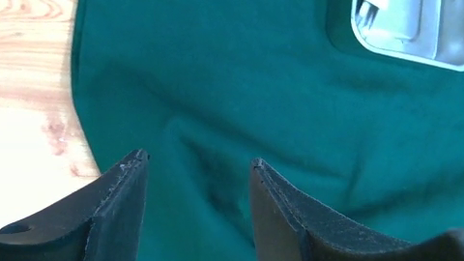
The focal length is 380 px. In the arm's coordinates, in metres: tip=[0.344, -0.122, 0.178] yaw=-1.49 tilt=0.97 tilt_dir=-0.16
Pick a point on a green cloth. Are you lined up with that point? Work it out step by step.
Green cloth: pixel (208, 66)
Where the gripper would land if lowered vertically: (133, 150)
Error right in the image: about 0.061 m
Error up in the image: about 0.072 m
Image right, in the arm's axes = (cos(yaw), sin(yaw)) = (cos(-1.49), sin(-1.49)) = (0.081, -0.997)
Image up, in the arm's axes = (-sin(yaw), cos(yaw)) = (0.997, 0.081)
Move = error right * image right + error up * image up = 0.061 * (0.081, -0.997) + 0.072 * (0.997, 0.081) = (0.077, -0.055) m
Goal = tip + move = (0.344, -0.122) + (0.077, -0.055) = (0.421, -0.177) m
Length of the move = sqrt(0.077^2 + (-0.055)^2) = 0.095 m
Lined up (within 0.02 m)? 0.095 >= 0.02, so no
